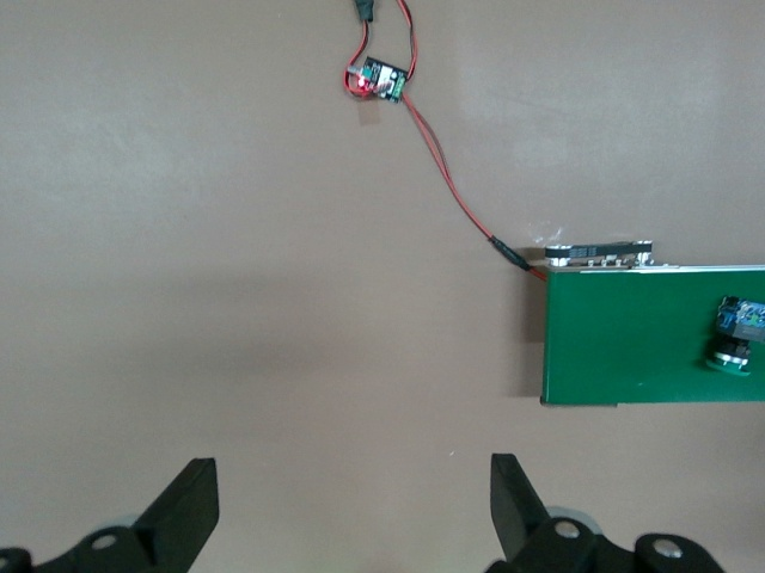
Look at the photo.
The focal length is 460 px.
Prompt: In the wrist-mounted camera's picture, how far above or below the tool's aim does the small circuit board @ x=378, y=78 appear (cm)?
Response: up by 26.4 centimeters

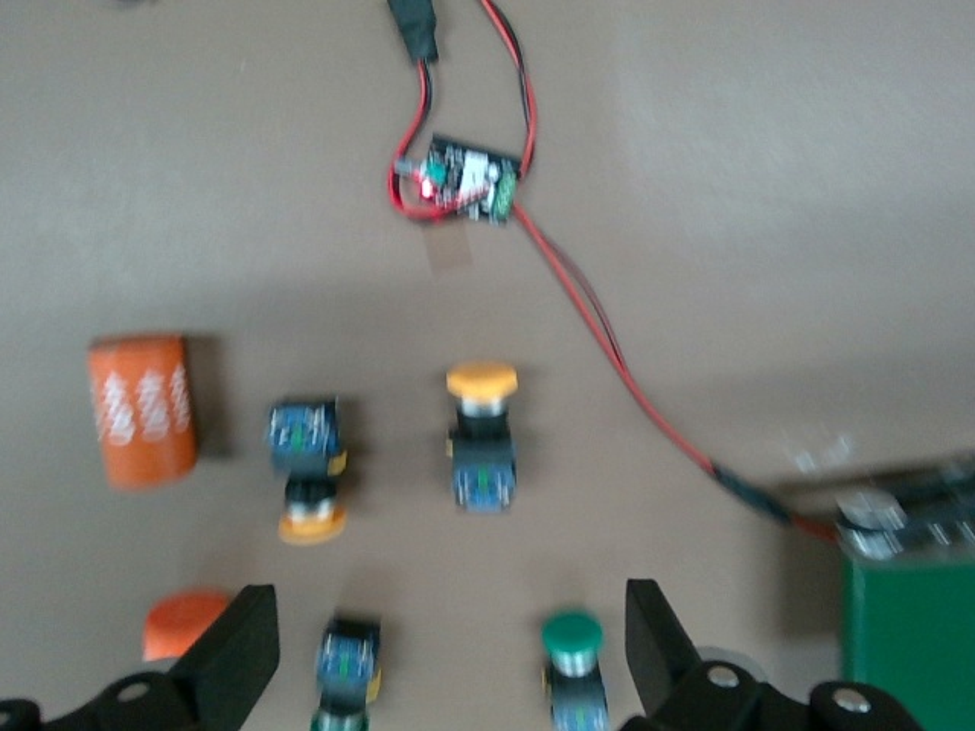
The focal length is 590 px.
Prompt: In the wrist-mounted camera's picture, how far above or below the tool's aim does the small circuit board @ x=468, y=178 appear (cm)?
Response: up by 15.0 centimeters

